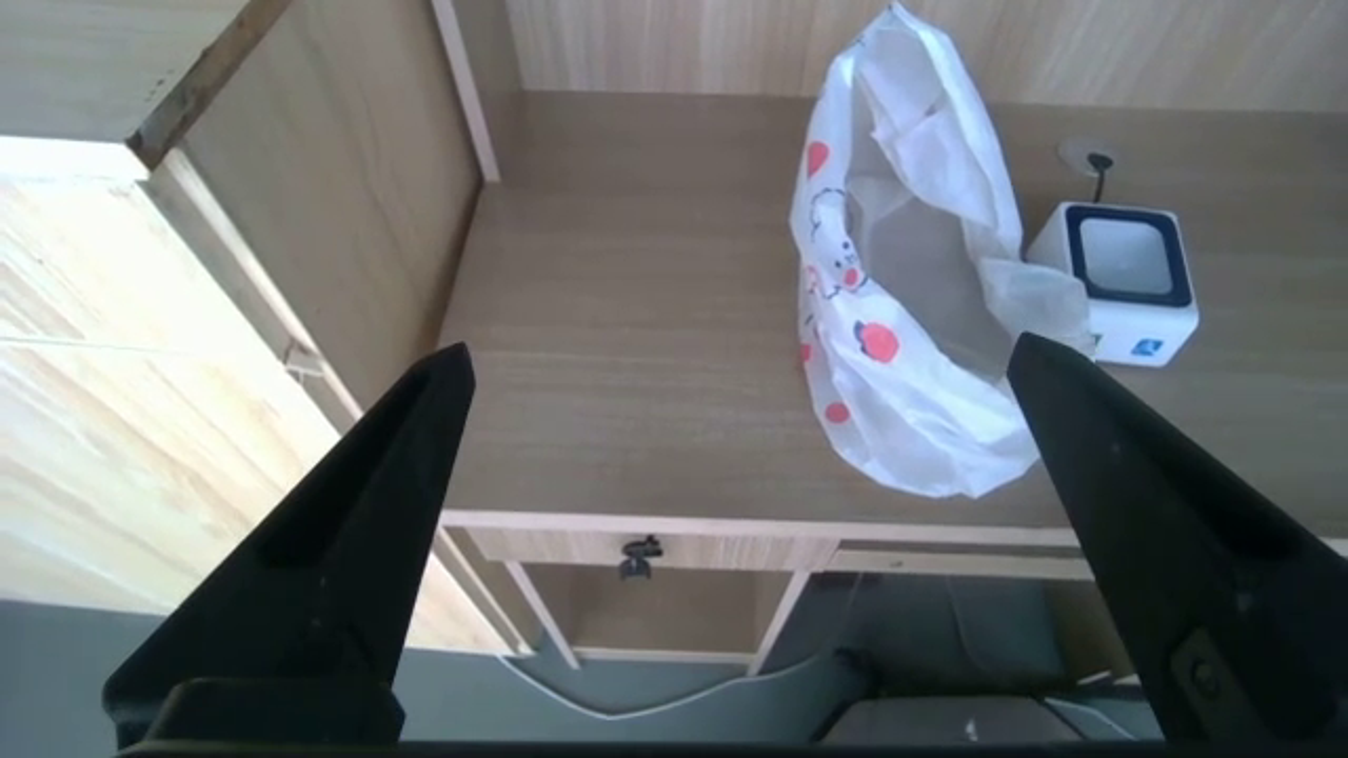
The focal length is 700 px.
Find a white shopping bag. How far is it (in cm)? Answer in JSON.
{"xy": [923, 295], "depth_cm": 57.2}
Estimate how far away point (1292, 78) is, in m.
0.692
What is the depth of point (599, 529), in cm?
48.5
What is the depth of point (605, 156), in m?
0.673
